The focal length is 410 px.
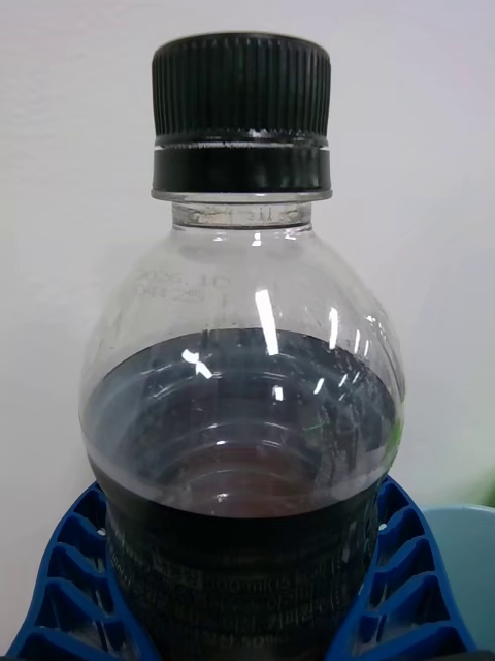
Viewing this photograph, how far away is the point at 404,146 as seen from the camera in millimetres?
218

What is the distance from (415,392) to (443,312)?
0.06 meters

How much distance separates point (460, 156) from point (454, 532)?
0.808 ft

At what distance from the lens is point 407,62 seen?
0.684 ft

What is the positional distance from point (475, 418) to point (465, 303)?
0.10 metres

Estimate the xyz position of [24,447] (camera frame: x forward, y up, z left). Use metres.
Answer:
(0.184, -0.053, 0.102)

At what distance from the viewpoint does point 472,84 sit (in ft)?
0.74

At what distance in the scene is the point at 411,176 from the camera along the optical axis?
224 millimetres

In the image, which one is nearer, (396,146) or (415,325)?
(396,146)

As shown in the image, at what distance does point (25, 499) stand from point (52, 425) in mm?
39

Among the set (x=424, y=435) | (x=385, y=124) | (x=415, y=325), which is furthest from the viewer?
(x=424, y=435)

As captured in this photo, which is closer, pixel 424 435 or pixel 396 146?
pixel 396 146

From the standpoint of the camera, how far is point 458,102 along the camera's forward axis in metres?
0.22

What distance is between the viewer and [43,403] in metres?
0.18

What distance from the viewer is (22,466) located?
0.19 m

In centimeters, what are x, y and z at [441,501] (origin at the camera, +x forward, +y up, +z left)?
(31.8, -13.3, -15.5)

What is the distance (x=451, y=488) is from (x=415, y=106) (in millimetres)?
276

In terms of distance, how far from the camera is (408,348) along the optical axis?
260 mm

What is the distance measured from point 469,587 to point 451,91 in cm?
31.8

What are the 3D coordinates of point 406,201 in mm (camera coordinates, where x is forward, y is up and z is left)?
(228, 74, -91)

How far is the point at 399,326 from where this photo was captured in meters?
0.25

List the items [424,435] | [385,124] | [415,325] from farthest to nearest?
[424,435]
[415,325]
[385,124]
